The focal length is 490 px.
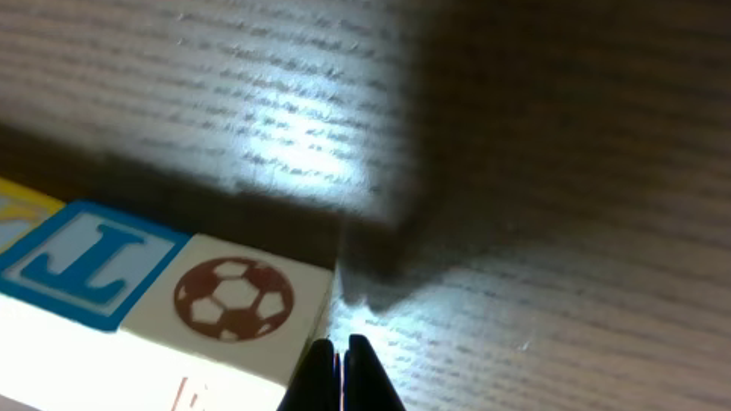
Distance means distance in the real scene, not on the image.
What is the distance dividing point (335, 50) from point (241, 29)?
0.053 ft

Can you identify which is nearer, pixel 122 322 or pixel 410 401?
pixel 122 322

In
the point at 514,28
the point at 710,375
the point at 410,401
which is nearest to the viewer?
the point at 514,28

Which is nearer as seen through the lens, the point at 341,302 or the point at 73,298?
the point at 73,298

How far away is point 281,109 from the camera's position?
0.277 feet

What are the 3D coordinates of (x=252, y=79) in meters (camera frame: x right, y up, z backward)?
(-0.019, 0.022, -0.083)

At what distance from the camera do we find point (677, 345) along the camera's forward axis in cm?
9.3

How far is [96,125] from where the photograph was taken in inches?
3.67

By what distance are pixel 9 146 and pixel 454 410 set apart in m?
0.11

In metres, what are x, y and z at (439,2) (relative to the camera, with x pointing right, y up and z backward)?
(0.011, 0.029, -0.071)

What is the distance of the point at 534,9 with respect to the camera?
6.9 centimetres

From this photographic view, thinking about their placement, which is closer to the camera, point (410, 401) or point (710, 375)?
point (710, 375)

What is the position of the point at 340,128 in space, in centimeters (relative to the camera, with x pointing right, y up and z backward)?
(-0.4, 1.3, -8.4)

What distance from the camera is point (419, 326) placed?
0.338ft

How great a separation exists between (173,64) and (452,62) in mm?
48

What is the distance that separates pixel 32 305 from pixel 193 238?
30 mm

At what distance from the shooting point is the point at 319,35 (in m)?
0.08

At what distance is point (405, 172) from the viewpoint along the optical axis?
0.09 metres

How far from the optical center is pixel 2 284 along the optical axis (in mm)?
81

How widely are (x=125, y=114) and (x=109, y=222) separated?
2.3 centimetres

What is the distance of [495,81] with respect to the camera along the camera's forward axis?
0.247 feet

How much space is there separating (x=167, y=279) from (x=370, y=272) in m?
0.04

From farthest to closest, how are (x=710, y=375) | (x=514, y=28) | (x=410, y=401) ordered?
(x=410, y=401)
(x=710, y=375)
(x=514, y=28)
